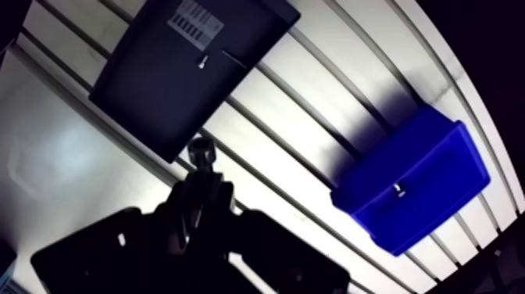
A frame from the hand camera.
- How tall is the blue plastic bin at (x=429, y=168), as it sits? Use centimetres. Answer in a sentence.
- The blue plastic bin at (x=429, y=168) stands 7.6 cm high.
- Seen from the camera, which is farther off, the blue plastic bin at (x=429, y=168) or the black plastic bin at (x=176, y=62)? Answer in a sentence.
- Given the blue plastic bin at (x=429, y=168) and the black plastic bin at (x=176, y=62), the farther one from the lens is the blue plastic bin.
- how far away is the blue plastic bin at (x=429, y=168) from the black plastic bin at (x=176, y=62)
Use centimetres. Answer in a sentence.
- The distance of the black plastic bin at (x=176, y=62) from the blue plastic bin at (x=429, y=168) is about 33.1 cm.
